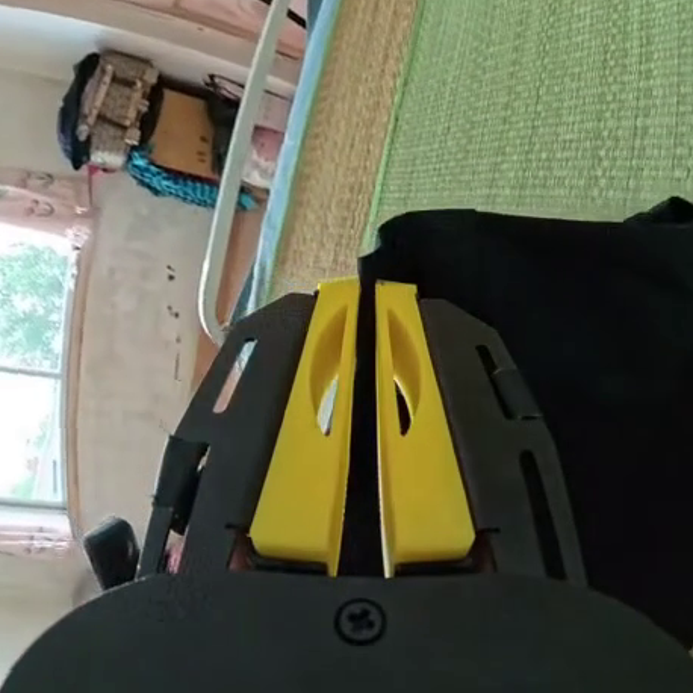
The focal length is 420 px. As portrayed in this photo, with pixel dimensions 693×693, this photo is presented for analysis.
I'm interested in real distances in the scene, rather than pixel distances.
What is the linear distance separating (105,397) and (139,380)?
12.10 inches

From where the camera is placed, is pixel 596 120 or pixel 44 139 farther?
pixel 44 139

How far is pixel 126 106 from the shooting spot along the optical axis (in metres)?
1.66

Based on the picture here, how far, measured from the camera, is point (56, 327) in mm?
2708

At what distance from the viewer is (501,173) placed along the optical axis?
341mm

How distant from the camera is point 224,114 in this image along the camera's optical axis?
1.97 metres

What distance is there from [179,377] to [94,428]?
32.05 inches

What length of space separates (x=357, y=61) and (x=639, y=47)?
481 millimetres

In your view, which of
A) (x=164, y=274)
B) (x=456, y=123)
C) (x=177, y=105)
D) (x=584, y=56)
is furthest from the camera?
(x=164, y=274)

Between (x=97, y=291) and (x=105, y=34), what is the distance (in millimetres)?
1706

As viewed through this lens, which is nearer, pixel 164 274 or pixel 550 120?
pixel 550 120

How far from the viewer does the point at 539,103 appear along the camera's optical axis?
30.1 centimetres

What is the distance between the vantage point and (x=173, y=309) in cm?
287.0

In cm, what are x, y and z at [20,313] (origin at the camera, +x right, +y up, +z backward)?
(-238.5, 16.7, -255.7)

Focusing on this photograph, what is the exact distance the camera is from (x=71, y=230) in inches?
92.25

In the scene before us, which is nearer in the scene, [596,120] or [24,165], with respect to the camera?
[596,120]

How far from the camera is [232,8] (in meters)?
1.23

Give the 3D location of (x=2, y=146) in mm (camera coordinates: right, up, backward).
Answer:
(-2228, 1191, -1966)

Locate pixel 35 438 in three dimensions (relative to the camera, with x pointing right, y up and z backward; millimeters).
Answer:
(-2552, -820, -2925)

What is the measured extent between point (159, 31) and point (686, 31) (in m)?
1.99

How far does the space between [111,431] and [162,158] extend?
2153 millimetres

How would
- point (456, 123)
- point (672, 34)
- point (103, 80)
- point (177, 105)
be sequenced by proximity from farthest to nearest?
point (177, 105) > point (103, 80) > point (456, 123) > point (672, 34)

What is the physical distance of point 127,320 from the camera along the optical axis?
2.77m
